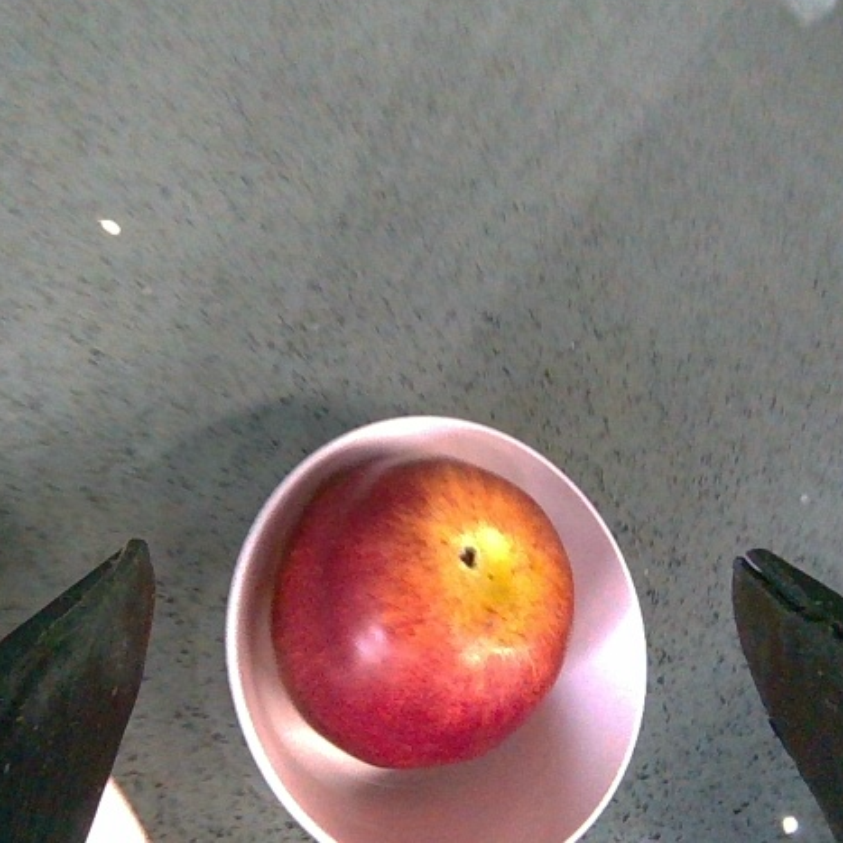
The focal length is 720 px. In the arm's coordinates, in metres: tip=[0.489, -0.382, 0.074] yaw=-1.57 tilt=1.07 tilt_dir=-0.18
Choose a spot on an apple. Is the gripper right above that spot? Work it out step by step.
Apple: pixel (421, 603)
Spot straight below the gripper: (307, 662)
Gap right in the image ~ 0.018 m
Gap up in the image ~ 0.010 m
Image right, in the arm's axes = (cos(yaw), sin(yaw)) = (cos(-1.57), sin(-1.57)) = (0.001, -1.000)
Image up, in the arm's axes = (-sin(yaw), cos(yaw)) = (1.000, 0.001)
Move = gap right * image right + gap up * image up = 0.018 * (0.001, -1.000) + 0.010 * (1.000, 0.001) = (0.010, -0.018) m
New position = tip + move = (0.489, -0.382) + (0.010, -0.018) = (0.499, -0.400) m
Length of the move = sqrt(0.010**2 + (-0.018)**2) = 0.021 m
Lined up (within 0.02 m)? 0.021 >= 0.02, so no
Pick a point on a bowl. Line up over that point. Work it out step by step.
Bowl: pixel (542, 787)
Spot straight below the gripper: (307, 662)
Gap right in the image ~ 0.071 m
Gap up in the image ~ -0.023 m
Image right, in the arm's axes = (cos(yaw), sin(yaw)) = (cos(-1.57), sin(-1.57)) = (0.001, -1.000)
Image up, in the arm's axes = (-sin(yaw), cos(yaw)) = (1.000, 0.001)
Move = gap right * image right + gap up * image up = 0.071 * (0.001, -1.000) + (-0.023) * (1.000, 0.001) = (-0.023, -0.071) m
New position = tip + move = (0.489, -0.382) + (-0.023, -0.071) = (0.466, -0.453) m
Length of the move = sqrt((-0.023)**2 + (-0.071)**2) = 0.075 m
Lined up already (within 0.02 m)? 0.075 >= 0.02, so no
